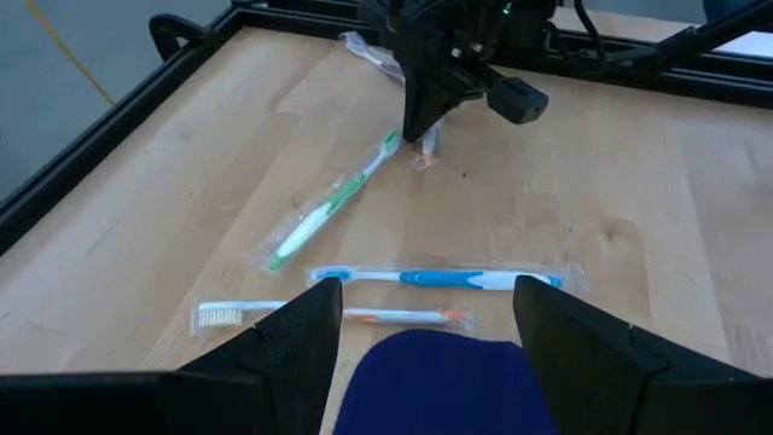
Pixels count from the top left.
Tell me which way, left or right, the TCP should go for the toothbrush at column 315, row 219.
left

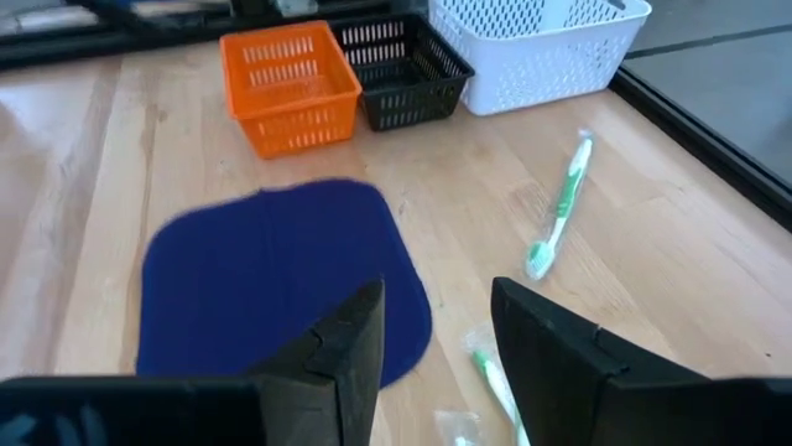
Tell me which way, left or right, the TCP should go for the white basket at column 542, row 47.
right

